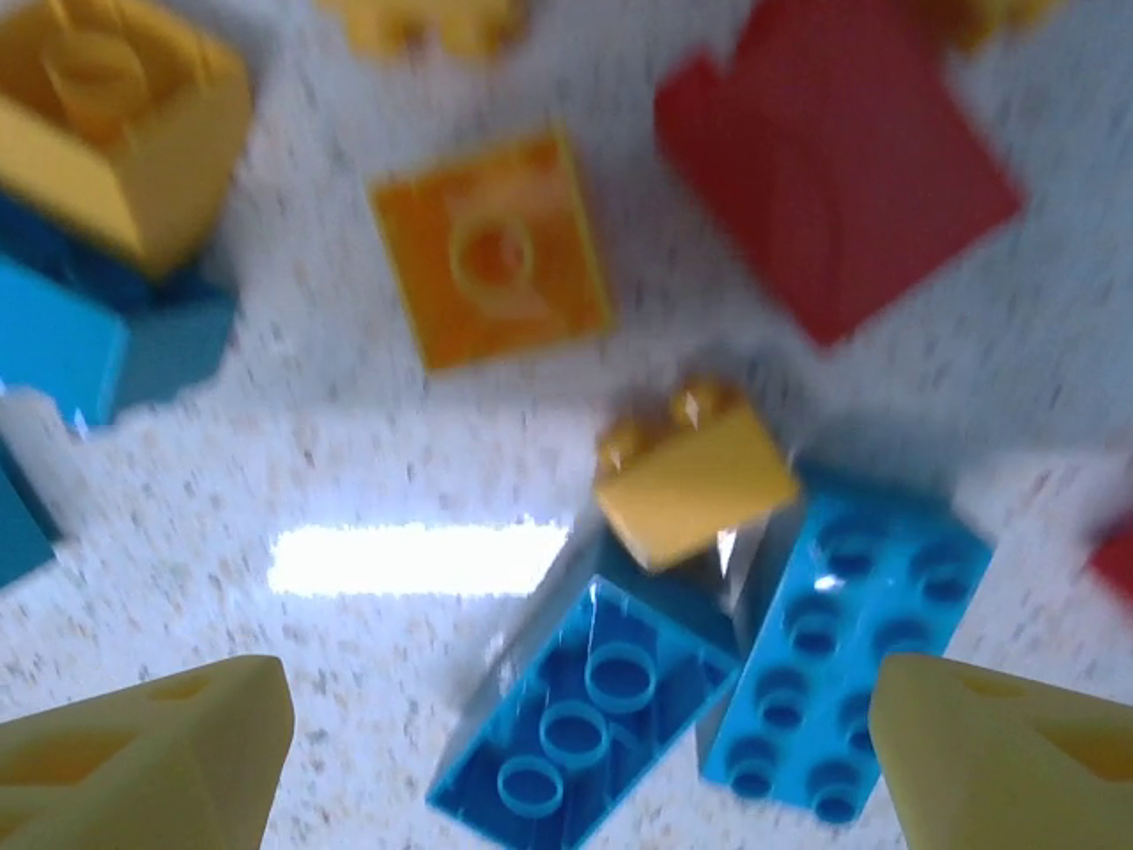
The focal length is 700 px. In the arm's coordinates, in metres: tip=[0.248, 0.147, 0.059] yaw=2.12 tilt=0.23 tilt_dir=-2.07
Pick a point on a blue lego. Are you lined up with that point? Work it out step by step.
Blue lego: at (624, 656)
Where the gripper would land: (598, 580)
Error right in the image ~ 0.005 m
Error up in the image ~ -0.016 m
Image right, in the arm's axes = (cos(yaw), sin(yaw)) = (cos(2.12), sin(2.12)) = (-0.522, 0.853)
Image up, in the arm's axes = (-sin(yaw), cos(yaw)) = (-0.853, -0.522)
Move = error right * image right + error up * image up = 0.005 * (-0.522, 0.853) + (-0.016) * (-0.853, -0.522) = (0.011, 0.013) m
Target = tip + move = (0.248, 0.147) + (0.011, 0.013) = (0.259, 0.160) m
Length of the move = sqrt(0.011**2 + 0.013**2) = 0.017 m
Lined up (within 0.02 m)? 0.017 < 0.02, so yes
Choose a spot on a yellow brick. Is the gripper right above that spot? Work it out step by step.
Yellow brick: at (124, 105)
Where the gripper would land: (598, 580)
Error right in the image ~ -0.074 m
Error up in the image ~ 0.080 m
Image right, in the arm's axes = (cos(yaw), sin(yaw)) = (cos(2.12), sin(2.12)) = (-0.522, 0.853)
Image up, in the arm's axes = (-sin(yaw), cos(yaw)) = (-0.853, -0.522)
Move = error right * image right + error up * image up = -0.074 * (-0.522, 0.853) + 0.080 * (-0.853, -0.522) = (-0.030, -0.105) m
Target = tip + move = (0.248, 0.147) + (-0.030, -0.105) = (0.218, 0.042) m
Length of the move = sqrt((-0.030)**2 + (-0.105)**2) = 0.109 m
Lined up (within 0.02 m)? 0.109 >= 0.02, so no
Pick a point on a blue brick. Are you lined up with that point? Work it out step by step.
Blue brick: at (103, 340)
Where the gripper would land: (598, 580)
Error right in the image ~ -0.077 m
Error up in the image ~ 0.045 m
Image right, in the arm's axes = (cos(yaw), sin(yaw)) = (cos(2.12), sin(2.12)) = (-0.522, 0.853)
Image up, in the arm's axes = (-sin(yaw), cos(yaw)) = (-0.853, -0.522)
Move = error right * image right + error up * image up = -0.077 * (-0.522, 0.853) + 0.045 * (-0.853, -0.522) = (0.002, -0.089) m
Target = tip + move = (0.248, 0.147) + (0.002, -0.089) = (0.250, 0.058) m
Length of the move = sqrt(0.002**2 + (-0.089)**2) = 0.089 m
Lined up (within 0.02 m)? 0.089 >= 0.02, so no
